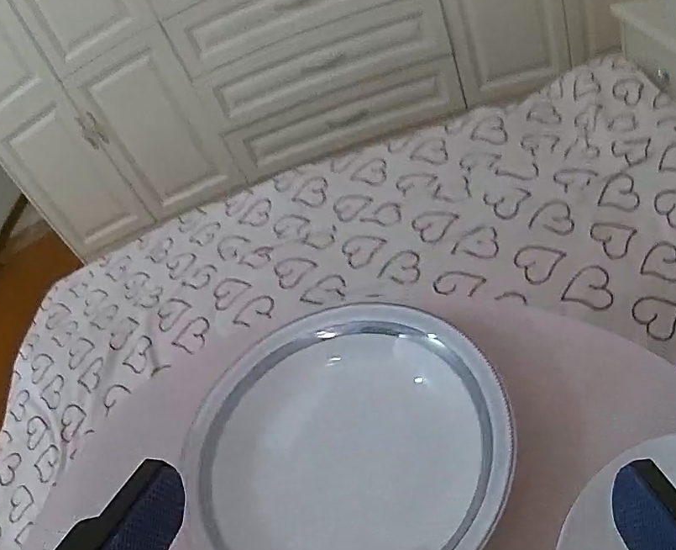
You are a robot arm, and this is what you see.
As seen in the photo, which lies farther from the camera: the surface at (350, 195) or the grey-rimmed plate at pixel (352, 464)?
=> the surface at (350, 195)
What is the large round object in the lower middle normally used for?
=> Serving food
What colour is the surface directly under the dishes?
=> Pale pink
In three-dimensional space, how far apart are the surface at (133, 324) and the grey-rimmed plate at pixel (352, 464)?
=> 100.9 centimeters
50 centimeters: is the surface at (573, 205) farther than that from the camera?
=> yes
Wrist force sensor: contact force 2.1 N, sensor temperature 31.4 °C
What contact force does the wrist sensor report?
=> 2.1 N
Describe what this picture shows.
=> A white plate with a shiny grey rim sits on a pale pink rounded surface, with heart-patterned fabric and white cabinets behind it.
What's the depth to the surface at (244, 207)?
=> 130.5 centimeters
